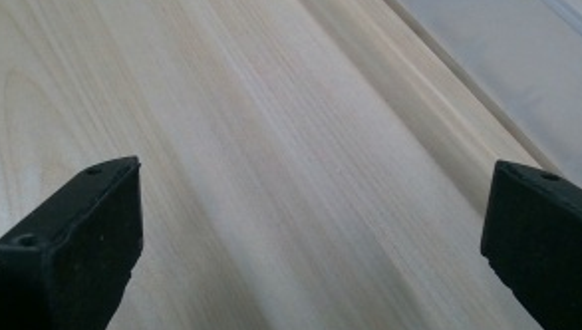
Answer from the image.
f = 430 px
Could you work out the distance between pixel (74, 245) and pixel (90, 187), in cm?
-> 1.4 centimeters.
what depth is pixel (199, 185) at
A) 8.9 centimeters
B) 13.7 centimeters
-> B)
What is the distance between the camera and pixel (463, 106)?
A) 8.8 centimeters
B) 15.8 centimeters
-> B)
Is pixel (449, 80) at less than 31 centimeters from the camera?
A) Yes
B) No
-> A)
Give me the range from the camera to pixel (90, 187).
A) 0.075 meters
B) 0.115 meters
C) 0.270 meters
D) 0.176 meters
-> A)
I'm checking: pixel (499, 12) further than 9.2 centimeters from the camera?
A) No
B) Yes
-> B)
